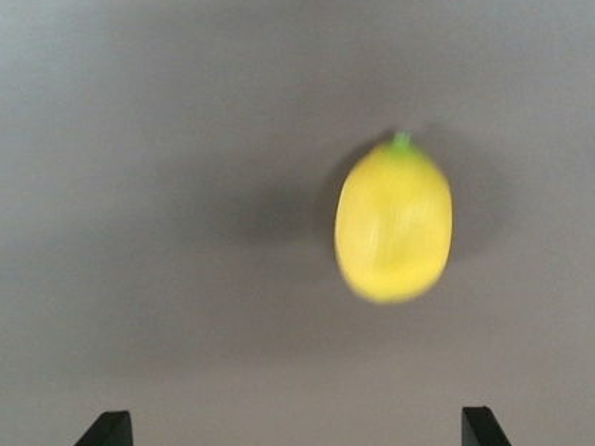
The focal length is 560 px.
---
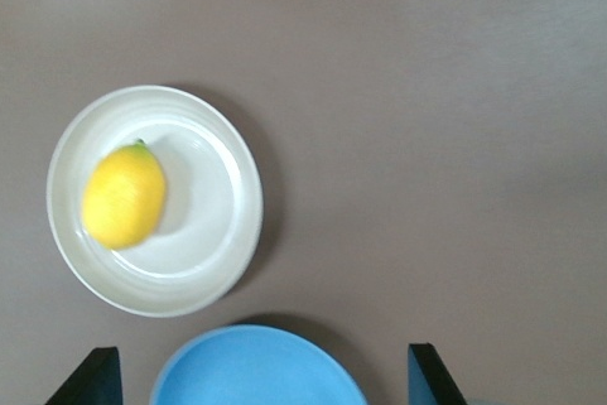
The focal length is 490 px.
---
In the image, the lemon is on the left.
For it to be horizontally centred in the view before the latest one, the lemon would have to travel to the left.
